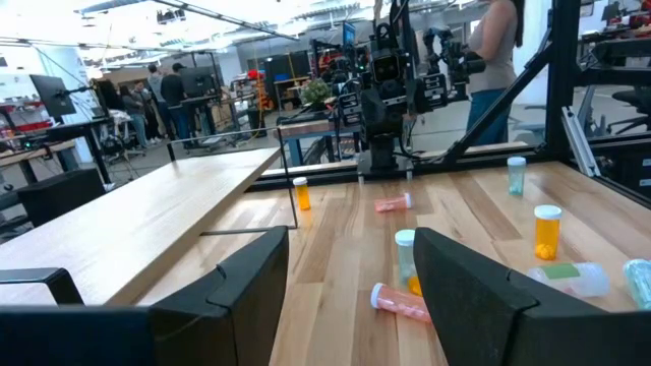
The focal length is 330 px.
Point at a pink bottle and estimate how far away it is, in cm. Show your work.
Position in the image: (388, 204)
Endpoints: (374, 205), (411, 200)
Span in pixels = sqrt((411 - 374)^2 + (205 - 200)^2) = 37 px
True span ≈ 6.6 cm
Depth = focal length * true span / span in pixels = 330 * 6.6 / 37 = 58.9 cm
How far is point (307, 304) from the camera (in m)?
0.388
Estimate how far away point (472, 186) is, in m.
0.641
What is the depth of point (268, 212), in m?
0.677
